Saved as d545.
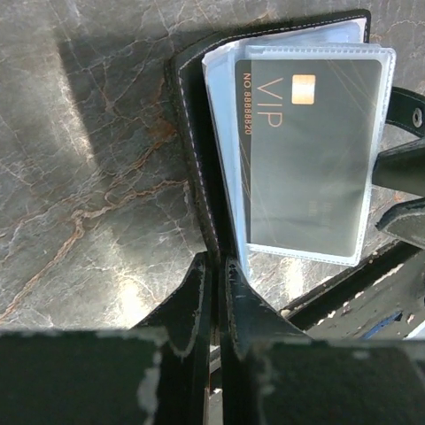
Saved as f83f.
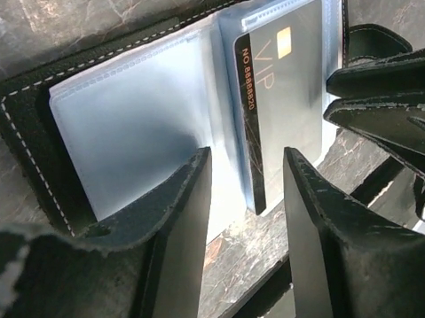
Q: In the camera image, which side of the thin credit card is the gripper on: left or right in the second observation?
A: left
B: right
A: A
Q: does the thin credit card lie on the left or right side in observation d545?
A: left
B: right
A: B
